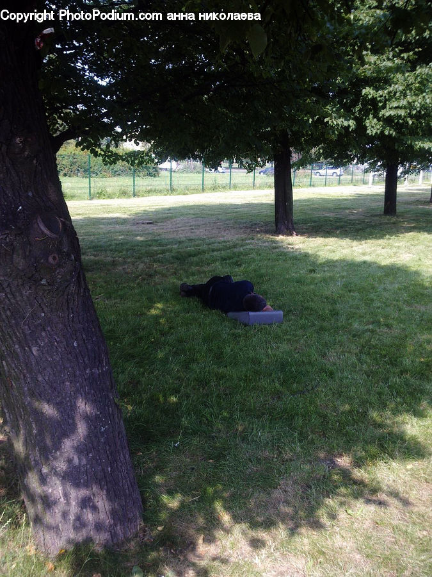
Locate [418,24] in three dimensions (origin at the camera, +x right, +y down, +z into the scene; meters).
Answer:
(1.27, -1.65, 2.90)

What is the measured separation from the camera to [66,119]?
6.40m

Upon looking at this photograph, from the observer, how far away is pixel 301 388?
421cm

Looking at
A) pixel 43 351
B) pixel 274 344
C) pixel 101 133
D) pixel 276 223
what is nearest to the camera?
pixel 43 351

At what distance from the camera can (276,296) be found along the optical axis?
22.8 ft

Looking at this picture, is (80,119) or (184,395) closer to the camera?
(184,395)

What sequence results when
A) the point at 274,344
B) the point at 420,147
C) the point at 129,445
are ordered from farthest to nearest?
the point at 420,147 > the point at 274,344 > the point at 129,445

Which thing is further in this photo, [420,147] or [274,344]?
[420,147]

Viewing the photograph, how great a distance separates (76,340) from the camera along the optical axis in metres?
2.50

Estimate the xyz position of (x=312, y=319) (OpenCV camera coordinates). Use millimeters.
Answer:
(1246, 400, 5965)

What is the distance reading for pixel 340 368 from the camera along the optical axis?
15.0ft

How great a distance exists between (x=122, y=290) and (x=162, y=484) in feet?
14.9

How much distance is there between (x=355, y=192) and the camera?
116ft

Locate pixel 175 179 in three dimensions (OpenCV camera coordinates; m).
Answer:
(-3.17, -8.45, 35.84)

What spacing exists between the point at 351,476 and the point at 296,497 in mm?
448

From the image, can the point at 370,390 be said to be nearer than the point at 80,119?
Yes

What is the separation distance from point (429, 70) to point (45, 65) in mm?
8595

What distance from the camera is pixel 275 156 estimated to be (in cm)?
1259

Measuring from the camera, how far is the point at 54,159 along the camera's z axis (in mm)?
2754

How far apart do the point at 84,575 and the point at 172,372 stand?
7.45 ft

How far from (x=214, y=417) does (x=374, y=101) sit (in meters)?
9.75

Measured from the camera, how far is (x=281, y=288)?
7.38 meters

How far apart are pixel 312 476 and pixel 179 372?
5.89 feet
